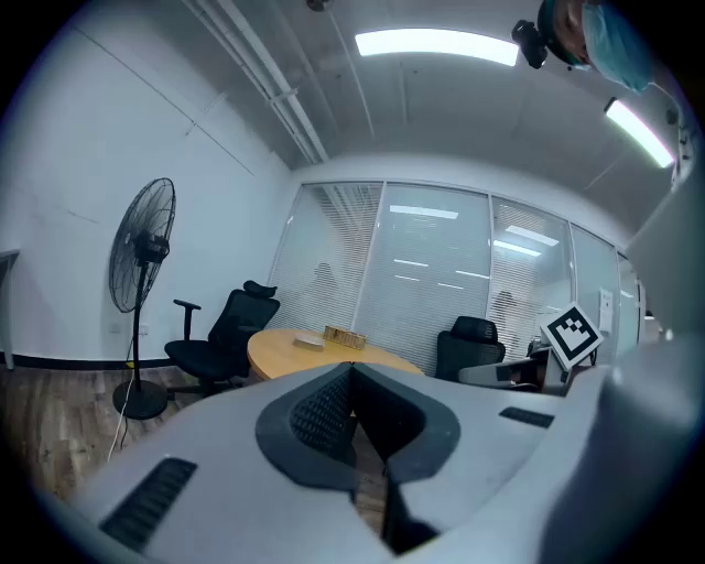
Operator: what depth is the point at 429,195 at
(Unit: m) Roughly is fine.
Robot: 1.5
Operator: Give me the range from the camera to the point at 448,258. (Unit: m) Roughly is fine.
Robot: 1.4
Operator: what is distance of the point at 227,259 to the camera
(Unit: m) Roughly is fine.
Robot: 1.5
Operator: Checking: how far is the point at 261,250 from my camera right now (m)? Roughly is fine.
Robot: 1.8
